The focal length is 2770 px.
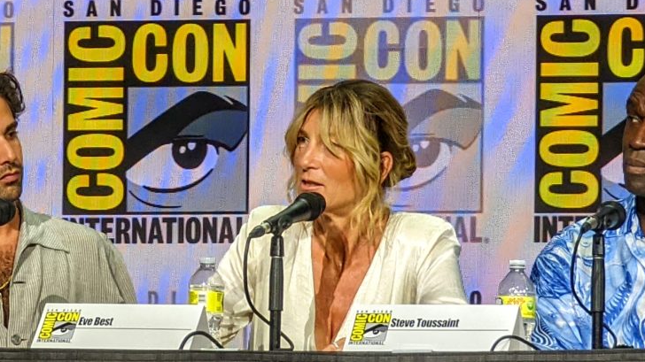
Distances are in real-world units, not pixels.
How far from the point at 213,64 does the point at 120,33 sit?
0.31 metres

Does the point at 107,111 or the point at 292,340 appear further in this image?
the point at 107,111

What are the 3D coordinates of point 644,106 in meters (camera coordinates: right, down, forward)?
(0.83, -0.19, 7.17)

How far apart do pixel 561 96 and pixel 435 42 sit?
41 cm

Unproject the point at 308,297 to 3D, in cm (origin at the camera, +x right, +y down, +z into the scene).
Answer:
(-3, 28, 667)

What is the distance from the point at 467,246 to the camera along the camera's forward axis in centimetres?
825

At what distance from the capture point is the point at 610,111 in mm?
8127

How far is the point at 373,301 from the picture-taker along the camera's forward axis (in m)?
6.54

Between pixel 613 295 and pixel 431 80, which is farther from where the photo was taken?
pixel 431 80

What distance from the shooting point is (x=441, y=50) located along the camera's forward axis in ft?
27.1

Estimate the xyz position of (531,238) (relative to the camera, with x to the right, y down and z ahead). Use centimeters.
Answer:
(62, 17, 820)

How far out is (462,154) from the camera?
8.27 metres

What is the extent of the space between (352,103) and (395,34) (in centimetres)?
152

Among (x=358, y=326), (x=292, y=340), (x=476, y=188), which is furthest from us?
(x=476, y=188)

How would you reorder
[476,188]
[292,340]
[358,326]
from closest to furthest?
[358,326]
[292,340]
[476,188]

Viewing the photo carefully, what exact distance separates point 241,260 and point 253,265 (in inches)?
1.6

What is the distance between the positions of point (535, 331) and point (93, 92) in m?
2.27

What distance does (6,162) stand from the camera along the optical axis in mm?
7056

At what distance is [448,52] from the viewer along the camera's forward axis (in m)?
8.26

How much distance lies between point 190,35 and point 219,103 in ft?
0.74

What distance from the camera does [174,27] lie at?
8459 mm

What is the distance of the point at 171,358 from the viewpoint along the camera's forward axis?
15.9 feet

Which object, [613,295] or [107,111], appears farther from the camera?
[107,111]
